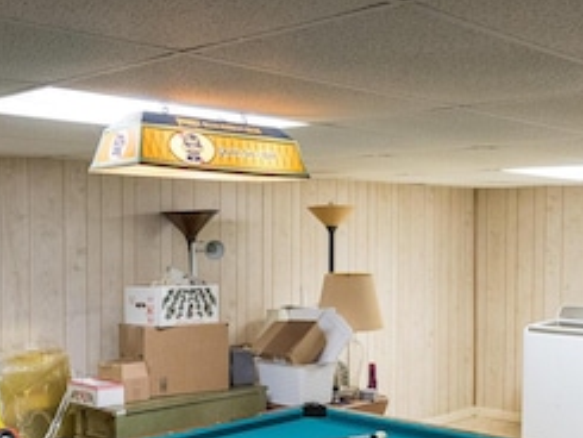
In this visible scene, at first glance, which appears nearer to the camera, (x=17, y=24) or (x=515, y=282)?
(x=17, y=24)

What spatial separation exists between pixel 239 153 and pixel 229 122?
0.51 feet

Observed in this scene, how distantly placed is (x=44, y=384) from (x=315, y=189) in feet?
7.77

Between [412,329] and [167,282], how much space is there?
8.54 ft

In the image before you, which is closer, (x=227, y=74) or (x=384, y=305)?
(x=227, y=74)

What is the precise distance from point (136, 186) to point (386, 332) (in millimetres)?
2499

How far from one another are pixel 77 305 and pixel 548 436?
11.8 ft

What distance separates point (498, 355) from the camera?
282 inches

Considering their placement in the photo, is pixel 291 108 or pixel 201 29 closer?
pixel 201 29

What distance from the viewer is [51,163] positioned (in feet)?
13.9

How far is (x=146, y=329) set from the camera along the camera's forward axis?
14.2 feet

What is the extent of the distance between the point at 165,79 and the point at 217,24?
0.56m

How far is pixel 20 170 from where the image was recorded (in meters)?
4.14

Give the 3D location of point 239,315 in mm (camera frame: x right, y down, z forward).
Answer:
(-324, 587, 5295)

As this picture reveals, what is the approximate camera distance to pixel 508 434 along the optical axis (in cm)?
653

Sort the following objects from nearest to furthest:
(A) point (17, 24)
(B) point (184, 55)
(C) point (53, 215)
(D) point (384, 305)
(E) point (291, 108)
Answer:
(A) point (17, 24)
(B) point (184, 55)
(E) point (291, 108)
(C) point (53, 215)
(D) point (384, 305)

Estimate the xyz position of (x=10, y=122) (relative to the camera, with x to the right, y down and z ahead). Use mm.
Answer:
(-932, -318, 2863)

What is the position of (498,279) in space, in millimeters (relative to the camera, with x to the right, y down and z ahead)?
(1648, 495, 7194)

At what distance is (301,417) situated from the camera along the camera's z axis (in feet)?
12.1

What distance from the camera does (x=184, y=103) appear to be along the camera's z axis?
2.59 metres

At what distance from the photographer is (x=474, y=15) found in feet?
5.39

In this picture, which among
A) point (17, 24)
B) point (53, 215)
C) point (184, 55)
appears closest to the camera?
point (17, 24)

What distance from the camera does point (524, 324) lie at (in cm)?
705
